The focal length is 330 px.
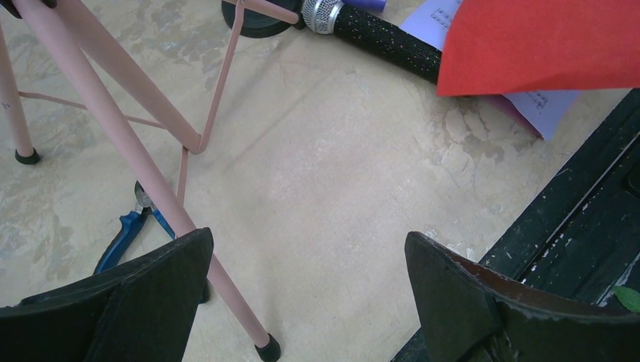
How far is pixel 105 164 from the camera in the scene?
0.383 meters

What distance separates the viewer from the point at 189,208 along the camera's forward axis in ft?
1.183

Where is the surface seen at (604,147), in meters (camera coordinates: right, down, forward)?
(0.315, -0.039, 0.361)

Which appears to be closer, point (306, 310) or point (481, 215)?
point (306, 310)

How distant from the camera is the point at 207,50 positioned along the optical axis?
0.432 metres

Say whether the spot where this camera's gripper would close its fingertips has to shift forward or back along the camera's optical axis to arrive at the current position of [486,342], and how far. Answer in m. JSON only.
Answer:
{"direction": "back", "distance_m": 0.073}

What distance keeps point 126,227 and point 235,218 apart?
0.112m

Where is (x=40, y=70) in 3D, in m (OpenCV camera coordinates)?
(-0.382, -0.151, 0.434)

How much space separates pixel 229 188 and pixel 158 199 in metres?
0.165

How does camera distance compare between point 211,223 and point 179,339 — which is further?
point 211,223

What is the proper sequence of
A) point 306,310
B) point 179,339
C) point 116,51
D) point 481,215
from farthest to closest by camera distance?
point 481,215
point 306,310
point 116,51
point 179,339

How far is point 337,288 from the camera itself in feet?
1.071

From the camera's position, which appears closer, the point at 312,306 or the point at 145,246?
the point at 312,306

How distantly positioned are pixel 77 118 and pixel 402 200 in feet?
1.353

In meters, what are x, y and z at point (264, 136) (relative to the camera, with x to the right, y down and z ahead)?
(-0.070, -0.055, 0.386)

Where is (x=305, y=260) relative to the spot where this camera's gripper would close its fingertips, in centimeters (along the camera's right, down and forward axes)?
(-1.2, 5.6, 18.9)

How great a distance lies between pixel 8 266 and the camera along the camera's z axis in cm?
34.8

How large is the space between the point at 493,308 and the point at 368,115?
0.335 metres

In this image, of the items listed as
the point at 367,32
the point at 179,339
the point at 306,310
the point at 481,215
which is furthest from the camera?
the point at 367,32

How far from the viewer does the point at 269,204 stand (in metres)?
0.358

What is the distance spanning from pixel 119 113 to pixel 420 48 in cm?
31.6

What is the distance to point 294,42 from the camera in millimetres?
429

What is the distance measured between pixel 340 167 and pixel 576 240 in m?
0.254

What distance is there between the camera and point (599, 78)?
24.1 cm

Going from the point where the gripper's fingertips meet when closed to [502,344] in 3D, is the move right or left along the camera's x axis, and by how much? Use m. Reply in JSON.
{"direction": "right", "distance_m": 0.045}

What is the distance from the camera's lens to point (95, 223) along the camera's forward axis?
359 mm

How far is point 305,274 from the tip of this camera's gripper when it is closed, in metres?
0.197
